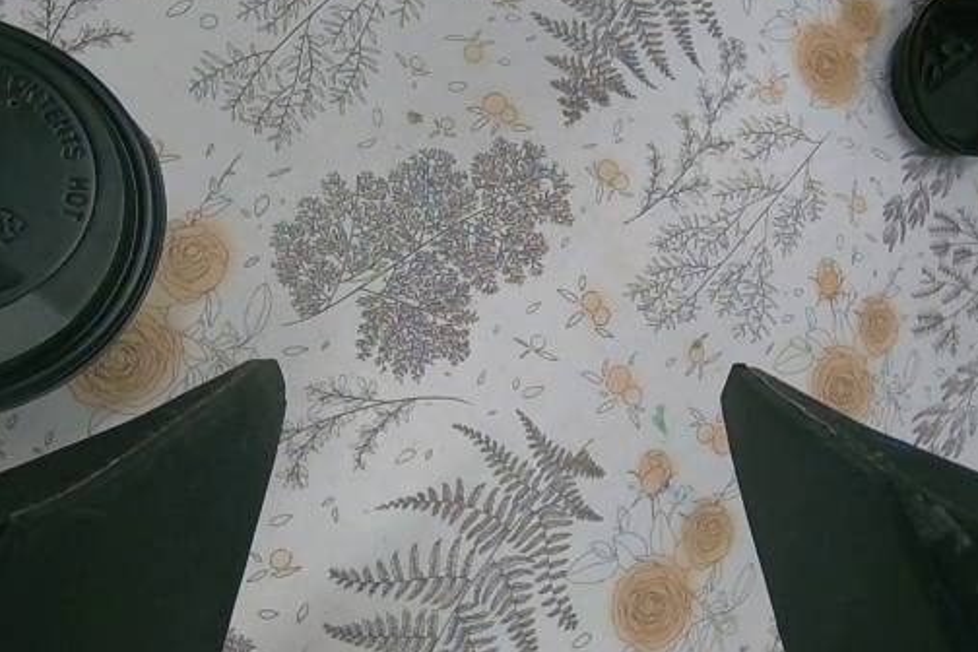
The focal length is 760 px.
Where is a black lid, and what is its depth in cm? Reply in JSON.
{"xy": [35, 214], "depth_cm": 16.1}
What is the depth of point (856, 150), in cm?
40.6
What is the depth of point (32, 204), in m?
0.160
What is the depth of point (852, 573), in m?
0.096
